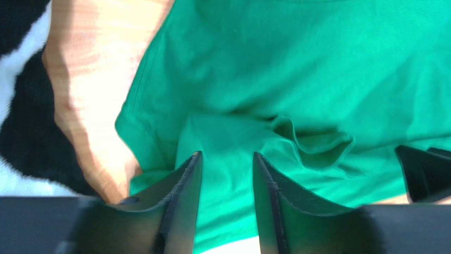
### from the fingertips, is the green cloth at pixel <306, 81> under 7 cm away
[A] No
[B] Yes
A

